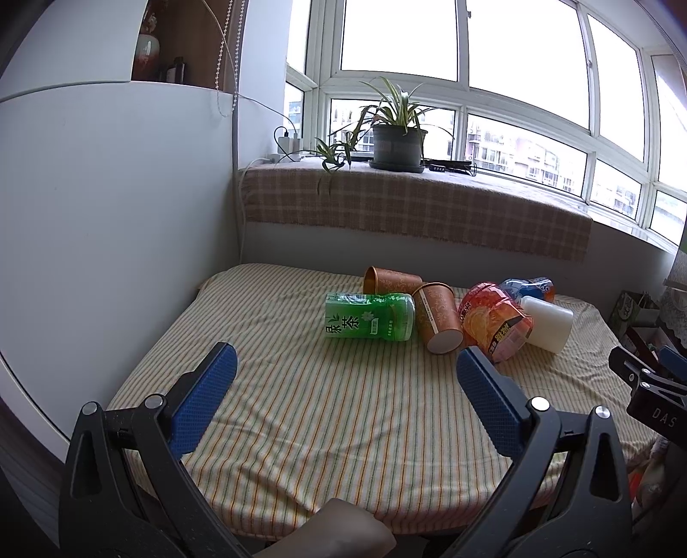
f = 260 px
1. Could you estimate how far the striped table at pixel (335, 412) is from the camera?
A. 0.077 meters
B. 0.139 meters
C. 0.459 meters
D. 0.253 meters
D.
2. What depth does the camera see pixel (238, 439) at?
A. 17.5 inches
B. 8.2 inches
B.
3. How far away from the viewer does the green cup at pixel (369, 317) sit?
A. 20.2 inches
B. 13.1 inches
B.
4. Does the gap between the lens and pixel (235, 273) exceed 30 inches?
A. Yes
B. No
B.
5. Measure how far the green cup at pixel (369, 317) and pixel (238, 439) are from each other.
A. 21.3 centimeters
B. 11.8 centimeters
A.
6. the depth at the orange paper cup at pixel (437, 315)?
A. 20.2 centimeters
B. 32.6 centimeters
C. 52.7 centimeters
B.
